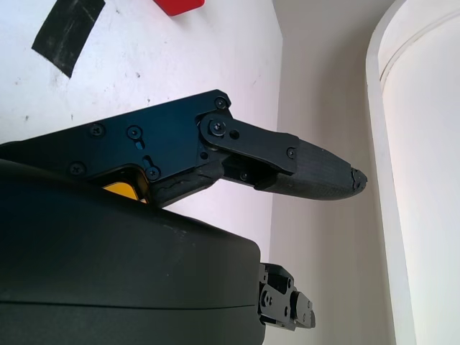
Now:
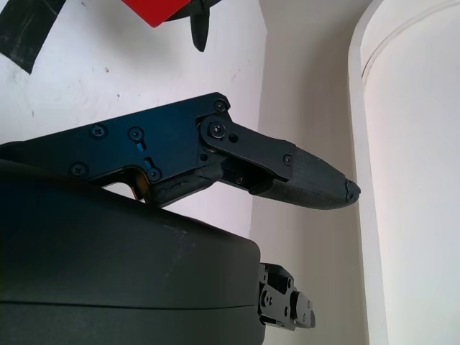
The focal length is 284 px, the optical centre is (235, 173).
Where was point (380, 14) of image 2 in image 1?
[398, 19]
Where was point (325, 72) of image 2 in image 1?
[342, 78]
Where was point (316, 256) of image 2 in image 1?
[336, 264]
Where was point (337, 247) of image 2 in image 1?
[357, 255]
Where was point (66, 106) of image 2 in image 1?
[101, 109]
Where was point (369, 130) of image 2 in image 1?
[387, 136]
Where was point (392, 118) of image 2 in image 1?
[412, 124]
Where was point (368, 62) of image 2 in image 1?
[386, 67]
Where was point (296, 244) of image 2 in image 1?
[315, 251]
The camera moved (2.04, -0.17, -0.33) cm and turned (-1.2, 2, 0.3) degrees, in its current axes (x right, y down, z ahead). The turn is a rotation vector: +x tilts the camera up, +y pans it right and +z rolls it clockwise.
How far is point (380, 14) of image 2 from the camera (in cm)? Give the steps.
Same point in image 1: (398, 19)
Lens distortion: small
Without the rotation = (398, 19) rotated by (1.2, -2, -0.3) degrees = (386, 13)
Disparity in x = 386 - 380 = 6 px, too small to triangulate
Depth ≈ 97.7 cm
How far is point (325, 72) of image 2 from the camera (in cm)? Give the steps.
Same point in image 1: (342, 78)
Lens distortion: small
Without the rotation = (342, 78) rotated by (1.2, -2, -0.3) degrees = (331, 72)
Disparity in x = 331 - 325 = 6 px, too small to triangulate
Depth ≈ 97.8 cm
